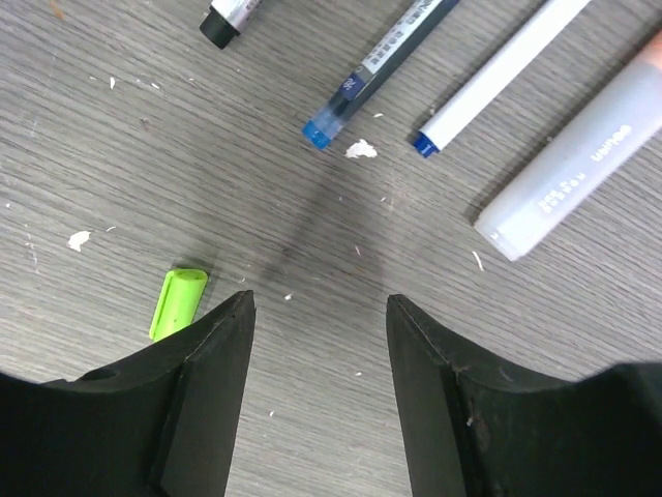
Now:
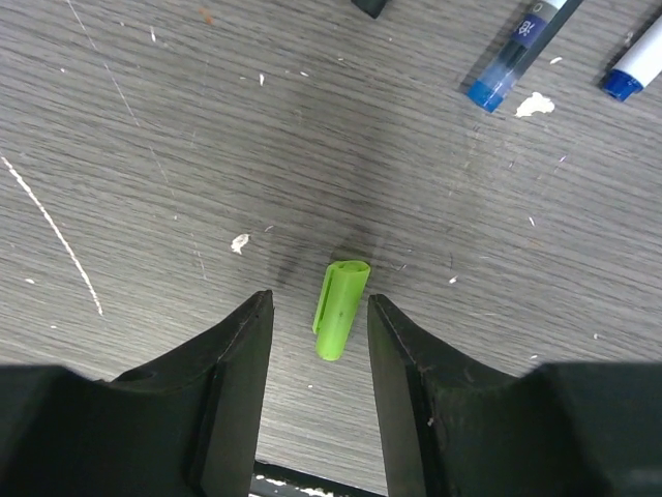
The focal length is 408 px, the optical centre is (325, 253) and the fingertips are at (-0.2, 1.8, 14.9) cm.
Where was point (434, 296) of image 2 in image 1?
[271, 311]
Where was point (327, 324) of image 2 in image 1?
[163, 329]
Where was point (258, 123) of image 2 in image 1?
[105, 124]
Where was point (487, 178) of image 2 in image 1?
[321, 207]
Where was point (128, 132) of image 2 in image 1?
out of view
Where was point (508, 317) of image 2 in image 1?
[336, 335]
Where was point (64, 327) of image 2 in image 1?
out of view
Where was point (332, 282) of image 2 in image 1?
[170, 288]
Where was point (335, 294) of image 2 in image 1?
[172, 300]
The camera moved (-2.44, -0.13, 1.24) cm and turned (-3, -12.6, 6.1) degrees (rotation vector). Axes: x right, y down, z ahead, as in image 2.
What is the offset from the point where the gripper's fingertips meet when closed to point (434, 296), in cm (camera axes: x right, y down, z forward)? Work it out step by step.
In image 1: (271, 311)
Lens distortion: small
Corrected for the turn = (271, 311) rotated by (3, 12.6, -6.1) degrees = (366, 290)
Parallax in x = 366 - 434 = -68 px
Pixels from centre = 366 - 325 = 41 px
Depth = (focal length * move right - pixels from centre * move ahead) / parallax = (408 * (-2.44) - 41 * 1.24) / (-68) = (-995.52 - 50.84) / (-68) = -1046.36 / (-68) = 15.4 cm
Right of the camera = (x - centre x) * depth / focal length = (434 - 325) * 15.4 / 408 = 4.1 cm
Down from the camera = (y - centre y) * depth / focal length = (296 - 253) * 15.4 / 408 = 1.6 cm
Offset = (right, down, depth) - fingertips = (4.1, 1.6, 15.4) - (-0.2, 1.8, 14.9) = (4.3, -0.2, 0.5) cm
If I closed now, would that point be between the fingertips? maybe
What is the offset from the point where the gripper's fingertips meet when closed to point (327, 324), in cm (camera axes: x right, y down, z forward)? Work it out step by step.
In image 1: (163, 329)
Lens distortion: small
Corrected for the turn = (163, 329) rotated by (3, 12.6, -6.1) degrees = (268, 314)
Parallax in x = 268 - 327 = -59 px
Pixels from centre = 268 - 325 = -57 px
Depth = (focal length * move right - pixels from centre * move ahead) / parallax = (408 * (-2.44) - (-57) * 1.24) / (-59) = (-995.52 - (-70.68)) / (-59) = -924.84 / (-59) = 15.7 cm
Right of the camera = (x - centre x) * depth / focal length = (327 - 325) * 15.7 / 408 = 0.1 cm
Down from the camera = (y - centre y) * depth / focal length = (324 - 253) * 15.7 / 408 = 2.7 cm
Offset = (right, down, depth) - fingertips = (0.1, 2.7, 15.7) - (-0.2, 1.8, 14.9) = (0.3, 0.9, 0.8) cm
If I closed now, would that point be between the fingertips? maybe
